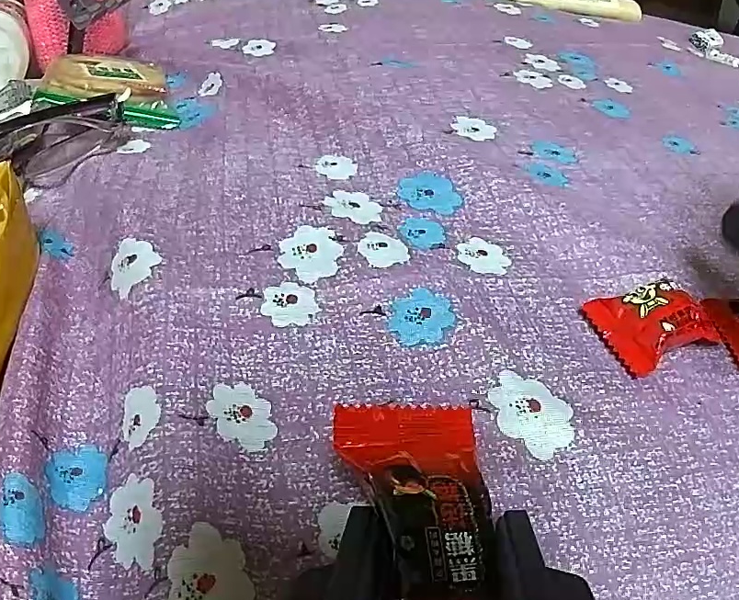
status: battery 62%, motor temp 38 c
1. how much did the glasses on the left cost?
can't tell from a photo
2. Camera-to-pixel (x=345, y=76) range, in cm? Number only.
31.7
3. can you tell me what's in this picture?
a gripper is at a small red and black wrapped snack on a purple cloth with white and blue flowers, with another red wrapper to the right and glasses and packets off to the left.
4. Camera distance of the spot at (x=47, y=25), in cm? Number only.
34.4
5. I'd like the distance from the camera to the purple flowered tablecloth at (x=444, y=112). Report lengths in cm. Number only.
28.0
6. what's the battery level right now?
62%
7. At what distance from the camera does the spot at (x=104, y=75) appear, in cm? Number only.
27.9
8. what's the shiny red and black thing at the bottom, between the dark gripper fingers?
it's a small wrapped snack or candy in a red and black wrapper.
